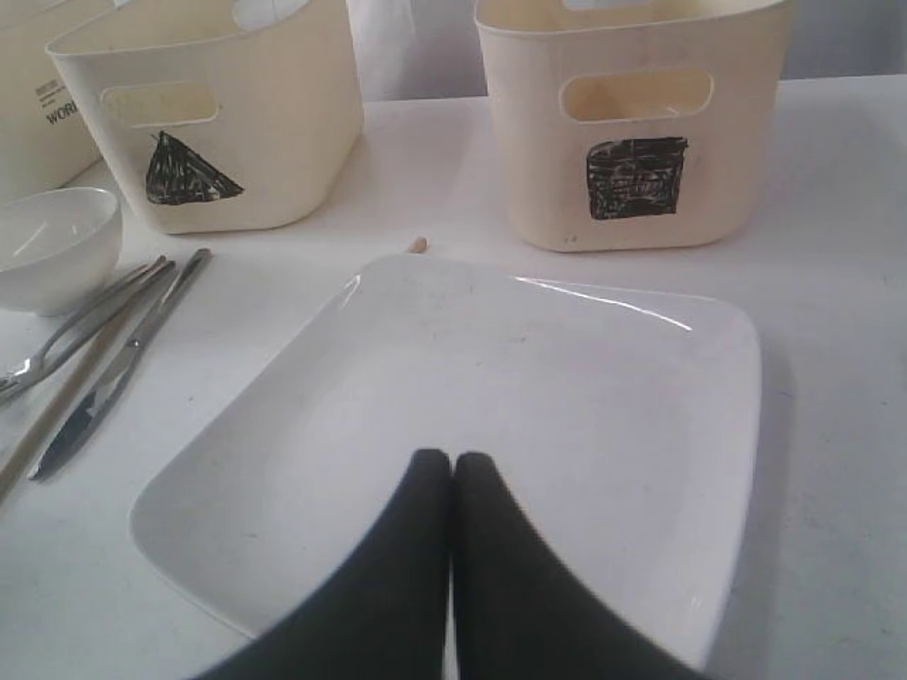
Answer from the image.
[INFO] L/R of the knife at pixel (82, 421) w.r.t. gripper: Left
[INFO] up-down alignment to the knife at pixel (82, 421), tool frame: Down by 12.0cm
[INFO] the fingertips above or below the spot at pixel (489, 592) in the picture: Above
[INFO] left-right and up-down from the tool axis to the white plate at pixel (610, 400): Right by 7.9cm and down by 8.7cm
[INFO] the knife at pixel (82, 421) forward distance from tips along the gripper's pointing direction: 24.1cm
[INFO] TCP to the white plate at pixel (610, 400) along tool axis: 19.8cm
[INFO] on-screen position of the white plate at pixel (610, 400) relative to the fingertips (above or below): Above
